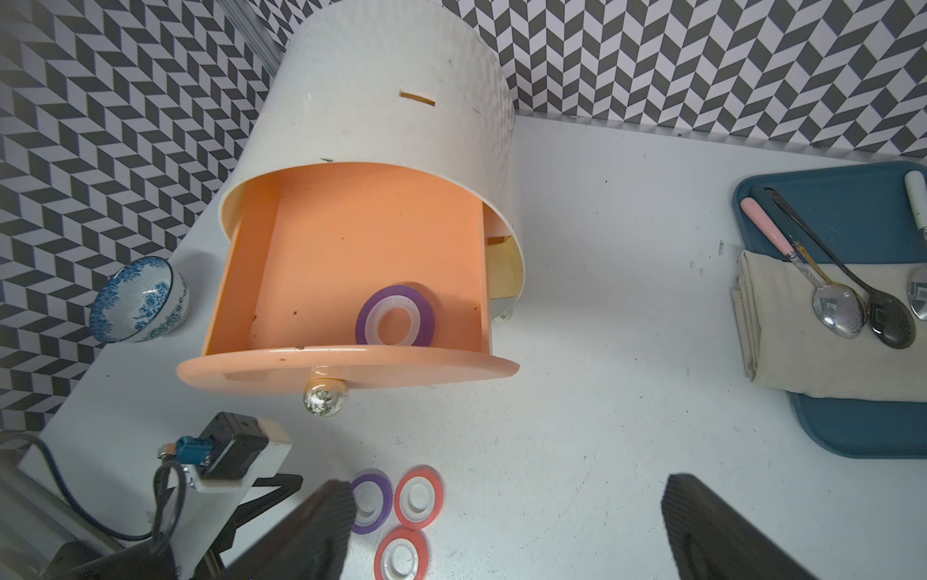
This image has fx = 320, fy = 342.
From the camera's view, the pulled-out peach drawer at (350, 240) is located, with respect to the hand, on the left.
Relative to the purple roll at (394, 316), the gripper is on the right.
